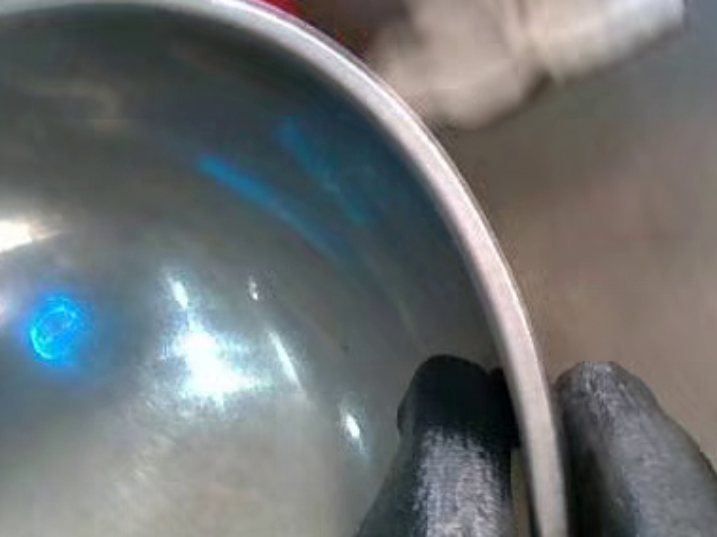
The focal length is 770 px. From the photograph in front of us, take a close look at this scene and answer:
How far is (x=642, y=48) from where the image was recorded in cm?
34.4

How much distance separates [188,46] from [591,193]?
218 mm

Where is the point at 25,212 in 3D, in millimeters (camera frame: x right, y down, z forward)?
(-60, -10, 151)

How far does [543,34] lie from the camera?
41.1 cm

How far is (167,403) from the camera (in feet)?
0.45

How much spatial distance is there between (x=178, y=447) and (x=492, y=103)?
0.32m

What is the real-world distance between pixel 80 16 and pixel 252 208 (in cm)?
3.7

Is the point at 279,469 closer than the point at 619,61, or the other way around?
the point at 279,469

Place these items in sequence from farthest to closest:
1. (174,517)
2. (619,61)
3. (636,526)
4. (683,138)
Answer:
(619,61), (683,138), (174,517), (636,526)

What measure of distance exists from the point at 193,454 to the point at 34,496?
0.03m

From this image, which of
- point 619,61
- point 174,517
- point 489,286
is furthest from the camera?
point 619,61

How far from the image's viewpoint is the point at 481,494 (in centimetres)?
6.6

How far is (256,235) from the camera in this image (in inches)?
5.26

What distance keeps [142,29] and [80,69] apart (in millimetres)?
19

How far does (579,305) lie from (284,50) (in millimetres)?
184

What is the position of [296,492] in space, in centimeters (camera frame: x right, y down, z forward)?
(-1.0, 3.6, 12.3)

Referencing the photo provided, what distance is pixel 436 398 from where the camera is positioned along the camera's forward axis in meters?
0.08

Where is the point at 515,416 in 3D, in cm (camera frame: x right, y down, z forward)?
(1.6, 1.5, 7.6)

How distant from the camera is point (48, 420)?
145 millimetres

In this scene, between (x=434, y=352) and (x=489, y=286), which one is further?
(x=434, y=352)

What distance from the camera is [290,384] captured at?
0.13 metres

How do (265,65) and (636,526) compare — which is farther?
(265,65)

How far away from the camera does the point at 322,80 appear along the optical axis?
103 millimetres
